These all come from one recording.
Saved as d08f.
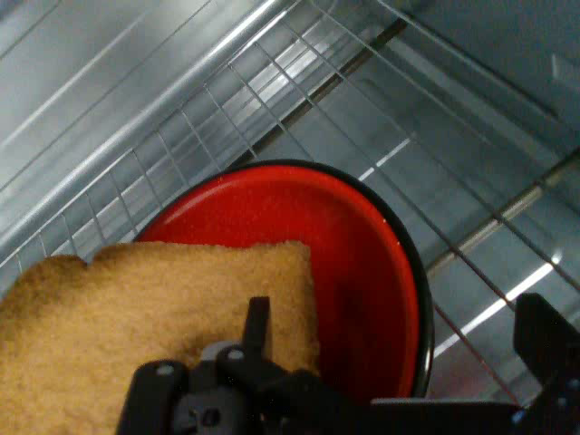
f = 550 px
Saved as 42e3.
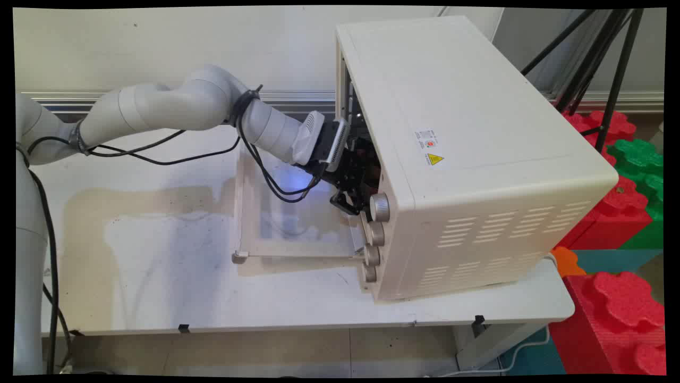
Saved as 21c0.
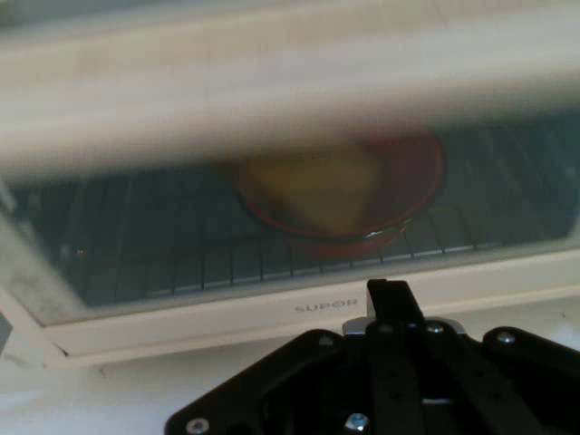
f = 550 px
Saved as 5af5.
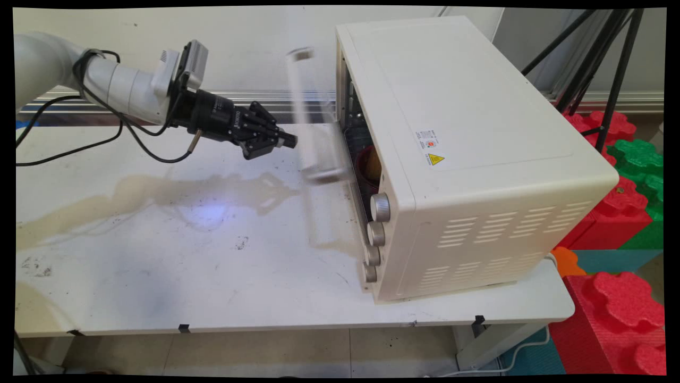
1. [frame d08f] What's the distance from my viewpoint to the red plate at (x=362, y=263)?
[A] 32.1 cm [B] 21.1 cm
[B] 21.1 cm
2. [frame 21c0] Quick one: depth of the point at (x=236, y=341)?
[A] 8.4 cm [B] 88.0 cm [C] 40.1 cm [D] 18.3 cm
[C] 40.1 cm
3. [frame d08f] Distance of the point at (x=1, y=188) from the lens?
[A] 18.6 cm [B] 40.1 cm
[B] 40.1 cm
